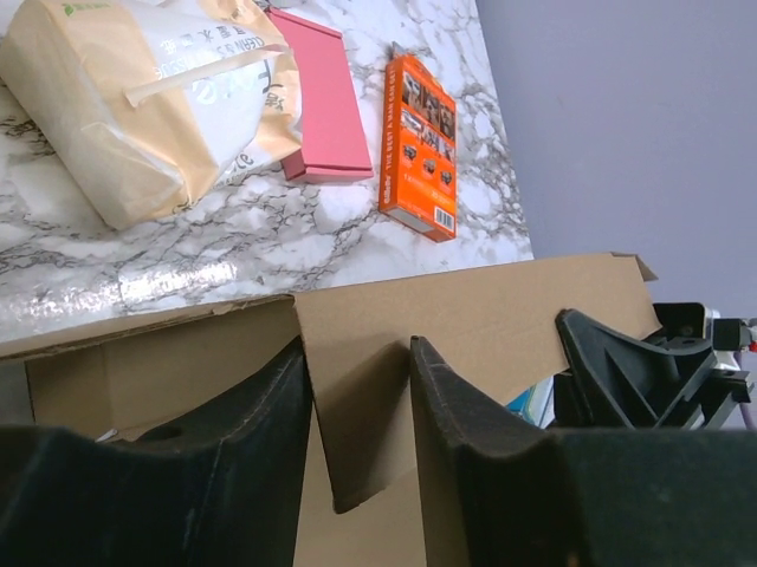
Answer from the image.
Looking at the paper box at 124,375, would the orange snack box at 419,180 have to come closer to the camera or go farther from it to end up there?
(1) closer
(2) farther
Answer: (1) closer
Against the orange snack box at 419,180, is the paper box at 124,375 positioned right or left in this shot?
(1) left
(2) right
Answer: (1) left
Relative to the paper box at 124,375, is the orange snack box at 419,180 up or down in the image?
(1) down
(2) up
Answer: (2) up
